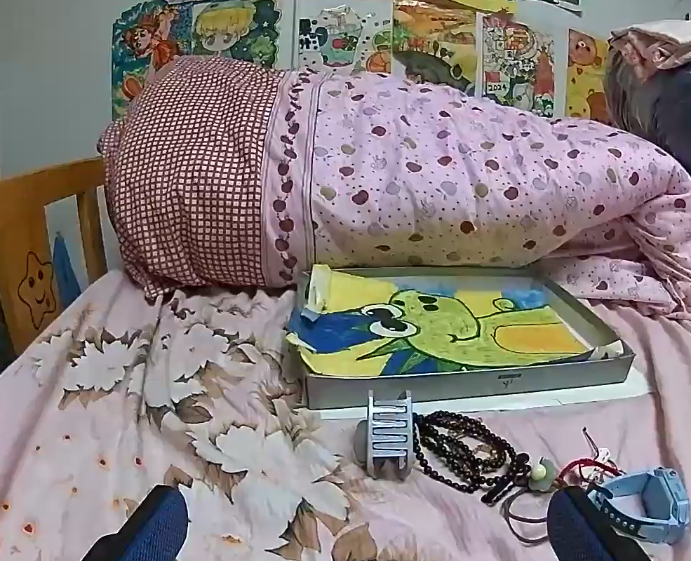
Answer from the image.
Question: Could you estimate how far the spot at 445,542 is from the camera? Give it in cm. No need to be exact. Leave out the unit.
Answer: 21

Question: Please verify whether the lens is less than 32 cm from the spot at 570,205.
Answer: nope

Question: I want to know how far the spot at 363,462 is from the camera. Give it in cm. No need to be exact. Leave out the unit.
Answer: 29

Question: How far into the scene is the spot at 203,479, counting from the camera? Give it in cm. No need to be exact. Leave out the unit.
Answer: 26

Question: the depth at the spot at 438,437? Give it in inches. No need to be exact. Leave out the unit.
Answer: 12

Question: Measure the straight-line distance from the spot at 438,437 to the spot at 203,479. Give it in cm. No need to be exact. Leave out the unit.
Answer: 18

